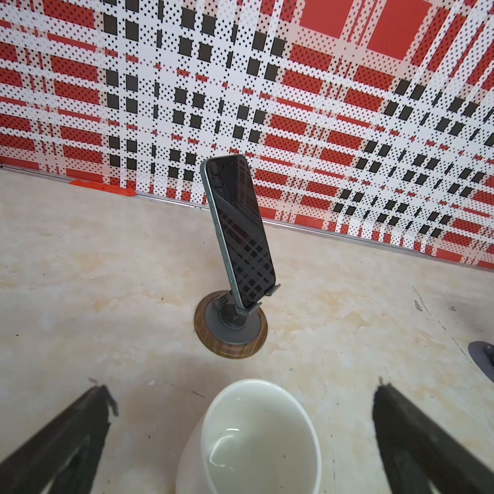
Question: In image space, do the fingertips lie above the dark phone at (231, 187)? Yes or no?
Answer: No

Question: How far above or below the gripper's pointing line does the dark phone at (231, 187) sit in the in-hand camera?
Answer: Up 9 millimeters

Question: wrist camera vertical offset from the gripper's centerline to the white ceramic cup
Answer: Down 165 millimeters

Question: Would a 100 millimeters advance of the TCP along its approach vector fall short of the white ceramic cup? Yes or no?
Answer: No

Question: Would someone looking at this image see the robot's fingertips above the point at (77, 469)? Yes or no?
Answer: Yes

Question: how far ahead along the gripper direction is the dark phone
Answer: 212 millimeters

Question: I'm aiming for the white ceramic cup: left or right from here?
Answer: Right

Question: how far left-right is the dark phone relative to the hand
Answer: Left 8 millimeters

